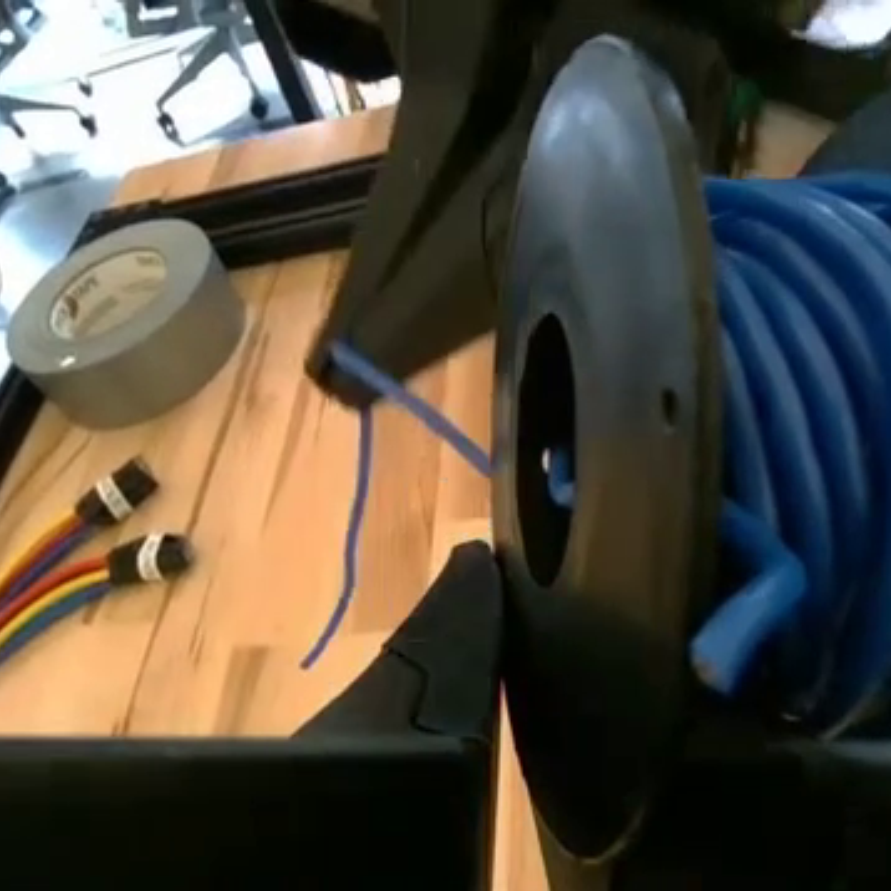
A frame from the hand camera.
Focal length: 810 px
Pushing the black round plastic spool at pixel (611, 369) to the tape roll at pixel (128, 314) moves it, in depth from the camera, farther
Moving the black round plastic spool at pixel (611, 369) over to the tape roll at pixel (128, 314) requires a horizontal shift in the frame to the left.
